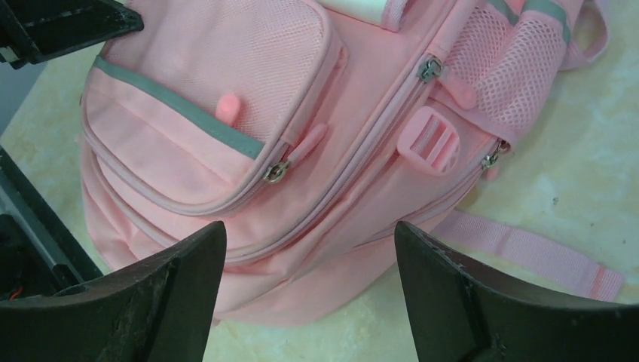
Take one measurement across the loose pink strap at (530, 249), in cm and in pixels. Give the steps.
Real size ≈ 2.5 cm
Edge pixels: (523, 267), (536, 234)
Apparent size = √((536 − 523)² + (267 − 234)²) = 35 px
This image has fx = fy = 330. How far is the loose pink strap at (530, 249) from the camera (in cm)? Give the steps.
Distance = focal length × real size ÷ apparent size = 330 × 2.5 ÷ 35 = 23.6 cm
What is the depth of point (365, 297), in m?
0.264
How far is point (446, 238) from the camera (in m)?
0.252
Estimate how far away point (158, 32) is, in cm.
25.1
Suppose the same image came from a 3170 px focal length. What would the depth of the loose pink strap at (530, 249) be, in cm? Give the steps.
Distance = focal length × real size ÷ apparent size = 3170 × 2.5 ÷ 35 = 226.4 cm
